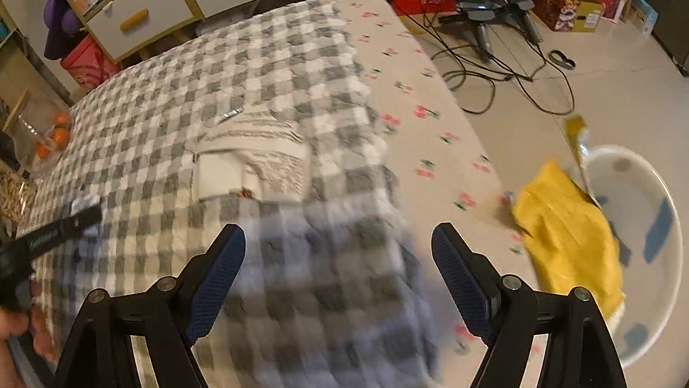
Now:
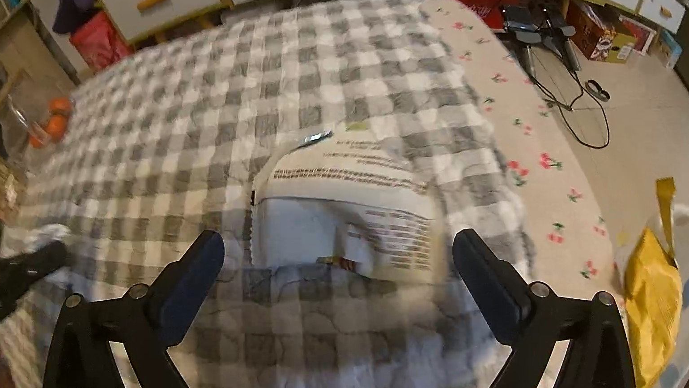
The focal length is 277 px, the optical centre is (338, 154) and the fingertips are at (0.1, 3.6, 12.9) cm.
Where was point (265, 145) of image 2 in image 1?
[207, 125]
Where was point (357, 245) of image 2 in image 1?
[251, 178]
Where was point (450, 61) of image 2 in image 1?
[347, 45]
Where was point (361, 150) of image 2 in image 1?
[258, 117]
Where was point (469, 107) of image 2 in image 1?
[352, 78]
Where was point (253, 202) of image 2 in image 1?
[194, 160]
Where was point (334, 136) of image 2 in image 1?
[244, 111]
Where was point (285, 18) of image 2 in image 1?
[230, 30]
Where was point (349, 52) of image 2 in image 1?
[270, 51]
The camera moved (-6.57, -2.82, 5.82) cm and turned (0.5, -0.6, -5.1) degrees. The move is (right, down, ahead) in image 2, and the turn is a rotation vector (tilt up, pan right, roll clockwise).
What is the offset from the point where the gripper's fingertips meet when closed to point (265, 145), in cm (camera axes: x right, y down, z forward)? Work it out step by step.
Same point in image 1: (207, 125)
Lens distortion: too large to triangulate
Depth ~ 16.9 cm
Right of the camera ~ -4.6 cm
Down from the camera ~ -0.5 cm
From the fingertips = (right, down, depth) - fingertips = (-4.6, -0.5, 16.9) - (0.1, 3.6, 12.9) = (-4.7, -4.1, 4.0) cm
Between the fingers? no
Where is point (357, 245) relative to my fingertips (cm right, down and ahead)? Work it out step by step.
Same point in image 1: (251, 178)
Lens distortion: small
Without the rotation = (251, 178) rotated by (-0.5, 0.6, 5.1) degrees = (252, 173)
Shift in x = 252 - 357 = -105 px
Pixels from centre = 252 - 338 = -86 px
Depth = (focal length * move right - pixels from centre * move ahead) / shift = (277 * (-6.57) - (-86) * 5.82) / (-105) = (-1819.89 - (-500.52)) / (-105) = -1319.37 / (-105) = 12.6 cm
Right of the camera ~ 0.9 cm
Down from the camera ~ 4.3 cm
From the fingertips = (right, down, depth) - fingertips = (0.9, 4.3, 12.6) - (0.1, 3.6, 12.9) = (0.8, 0.7, -0.3) cm
Between the fingers? yes
